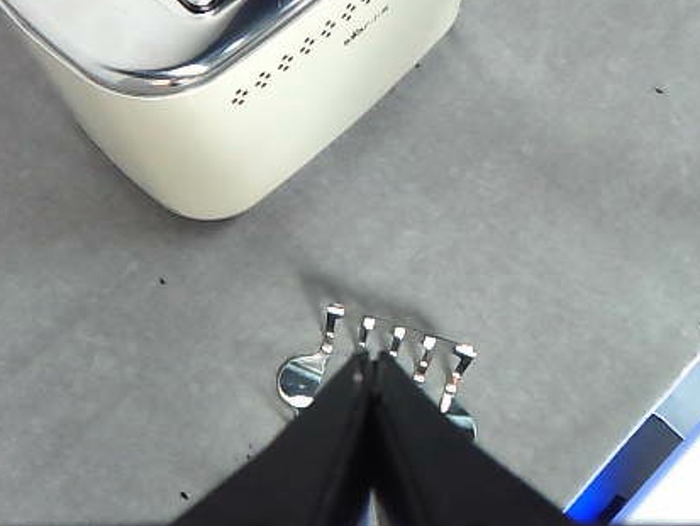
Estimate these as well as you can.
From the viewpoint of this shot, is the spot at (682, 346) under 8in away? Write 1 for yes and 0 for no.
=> 0
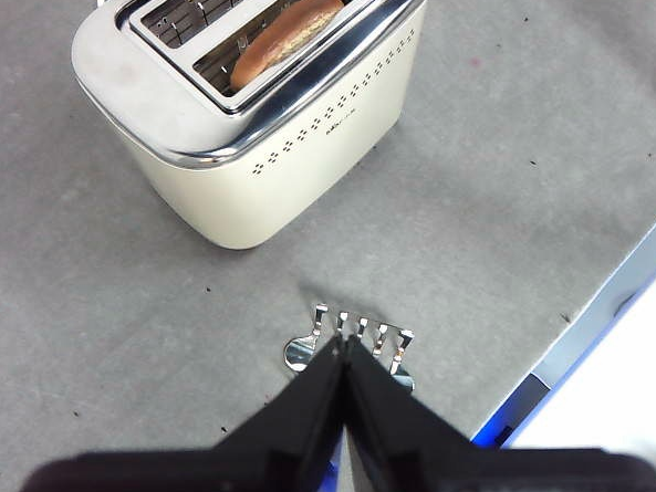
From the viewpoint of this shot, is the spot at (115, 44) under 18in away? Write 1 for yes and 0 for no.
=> 1
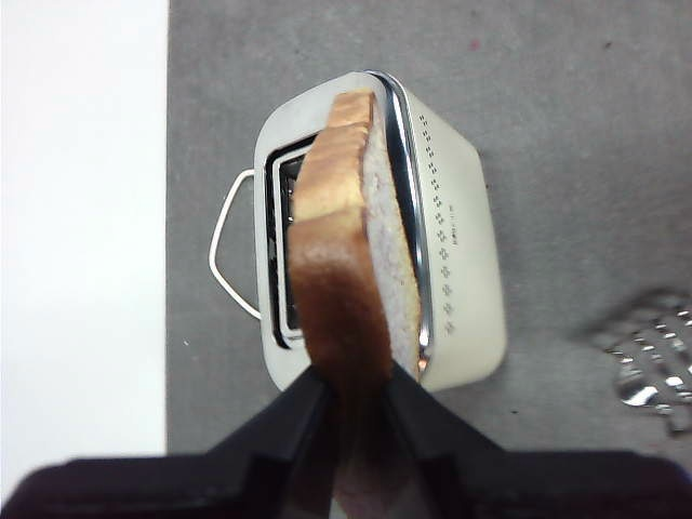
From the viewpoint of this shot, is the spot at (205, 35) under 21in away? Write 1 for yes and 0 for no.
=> 0
